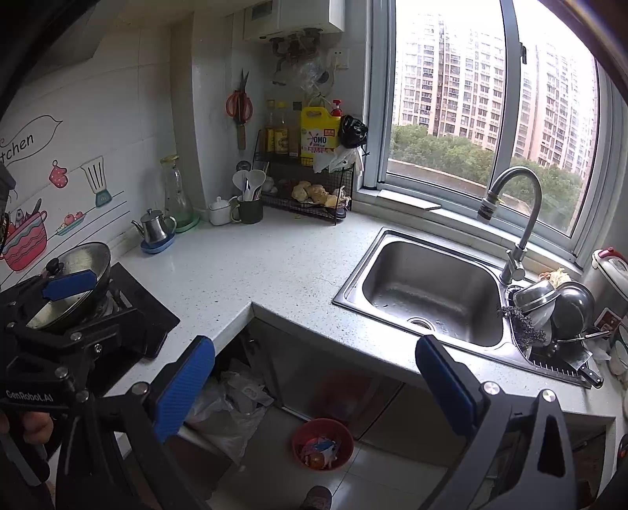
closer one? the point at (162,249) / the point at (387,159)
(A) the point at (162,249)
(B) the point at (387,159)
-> (A) the point at (162,249)
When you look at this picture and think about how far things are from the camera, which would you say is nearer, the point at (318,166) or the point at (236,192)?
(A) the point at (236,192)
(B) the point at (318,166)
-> (B) the point at (318,166)
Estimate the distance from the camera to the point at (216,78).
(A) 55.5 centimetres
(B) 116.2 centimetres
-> (A) 55.5 centimetres
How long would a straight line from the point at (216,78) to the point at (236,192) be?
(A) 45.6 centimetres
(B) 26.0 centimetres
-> (A) 45.6 centimetres
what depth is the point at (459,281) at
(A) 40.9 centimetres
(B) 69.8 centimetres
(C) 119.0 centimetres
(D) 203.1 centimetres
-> (B) 69.8 centimetres
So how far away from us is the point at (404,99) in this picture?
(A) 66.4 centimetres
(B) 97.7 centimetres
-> (A) 66.4 centimetres
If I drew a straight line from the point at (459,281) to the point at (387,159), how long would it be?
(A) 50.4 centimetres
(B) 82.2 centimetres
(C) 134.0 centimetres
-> (A) 50.4 centimetres
